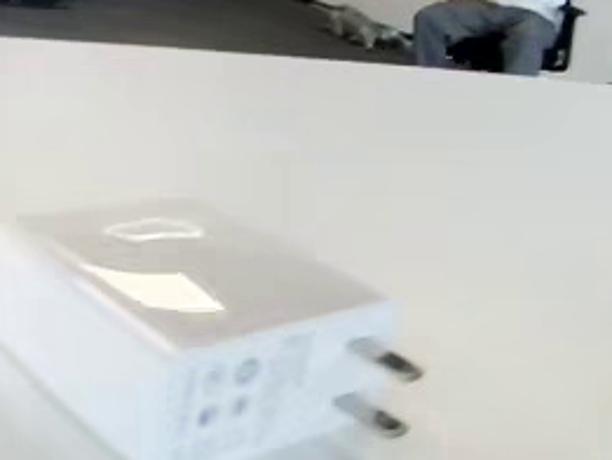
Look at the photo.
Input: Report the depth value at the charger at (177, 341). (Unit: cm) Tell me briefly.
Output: 16.1 centimeters.
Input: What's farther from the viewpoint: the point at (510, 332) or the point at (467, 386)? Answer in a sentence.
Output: It's the point at (510, 332).
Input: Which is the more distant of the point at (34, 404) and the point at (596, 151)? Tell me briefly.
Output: Farther: the point at (596, 151)
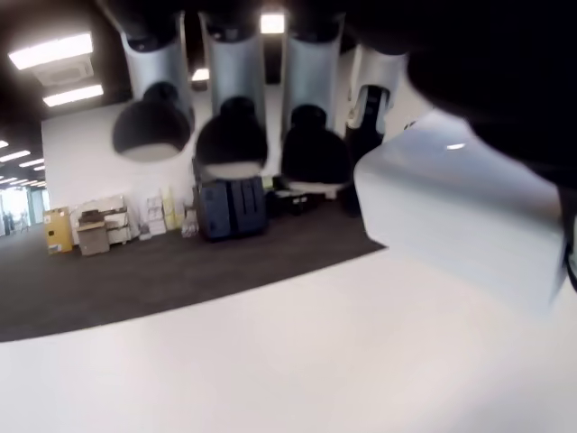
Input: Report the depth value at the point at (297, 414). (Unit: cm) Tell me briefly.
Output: 23.3 centimeters.
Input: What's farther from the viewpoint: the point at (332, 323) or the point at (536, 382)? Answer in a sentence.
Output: It's the point at (332, 323).
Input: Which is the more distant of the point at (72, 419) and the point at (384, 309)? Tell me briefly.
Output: Farther: the point at (384, 309)
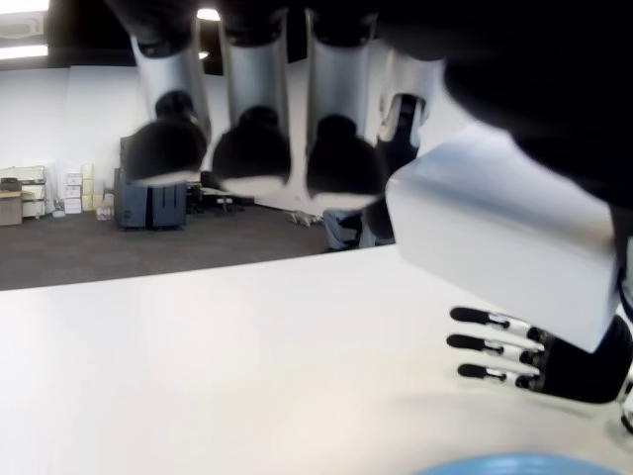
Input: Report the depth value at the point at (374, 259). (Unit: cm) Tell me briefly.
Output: 80.2 centimeters.
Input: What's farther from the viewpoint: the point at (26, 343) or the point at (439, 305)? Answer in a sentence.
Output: It's the point at (439, 305).
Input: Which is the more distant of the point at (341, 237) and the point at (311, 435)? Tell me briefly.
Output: Farther: the point at (341, 237)
